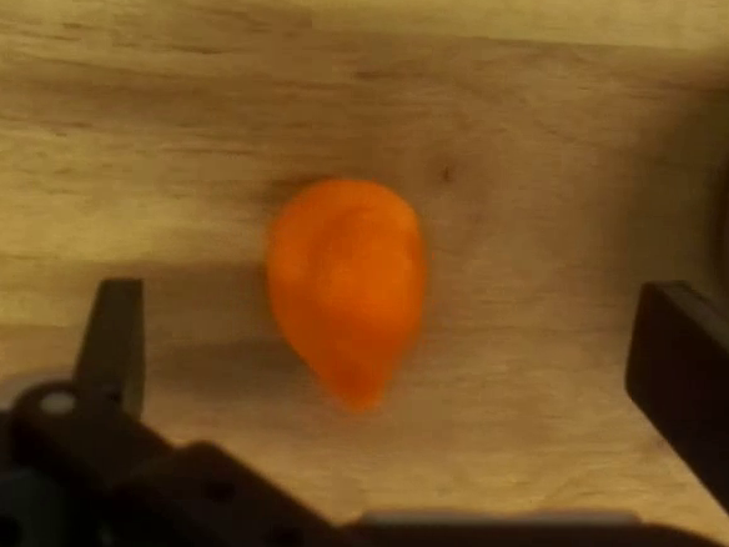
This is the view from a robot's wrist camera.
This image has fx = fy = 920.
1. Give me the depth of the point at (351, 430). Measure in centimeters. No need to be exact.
~24 centimeters
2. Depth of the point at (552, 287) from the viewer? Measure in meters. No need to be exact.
~0.23 meters
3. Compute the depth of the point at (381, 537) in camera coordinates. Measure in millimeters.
~94 millimeters
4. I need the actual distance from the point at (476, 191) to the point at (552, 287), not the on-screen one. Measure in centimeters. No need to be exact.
~3 centimeters
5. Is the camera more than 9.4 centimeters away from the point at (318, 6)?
Yes
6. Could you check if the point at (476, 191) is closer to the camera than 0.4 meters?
Yes
